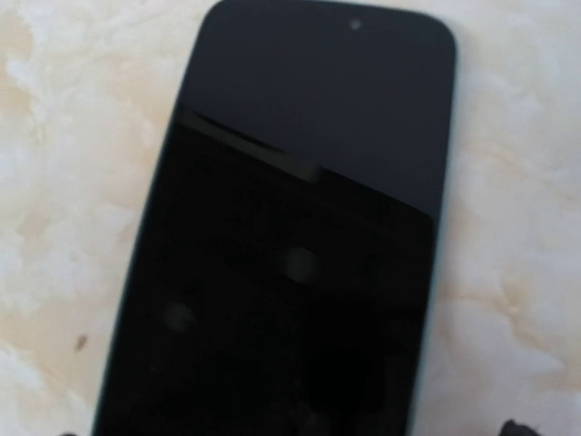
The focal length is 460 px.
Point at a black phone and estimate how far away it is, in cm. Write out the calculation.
Pixel: (270, 318)
Opposite edges: (145, 208), (433, 248)
Span in the image = √((433 - 145)² + (248 - 208)²) = 291 px
True span ≈ 6.9 cm
Distance from the camera = focal length · true span / span in the image = 460 · 6.9 / 291 = 10.9 cm
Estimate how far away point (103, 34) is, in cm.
13.8
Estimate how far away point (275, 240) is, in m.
0.105
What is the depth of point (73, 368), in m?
0.110
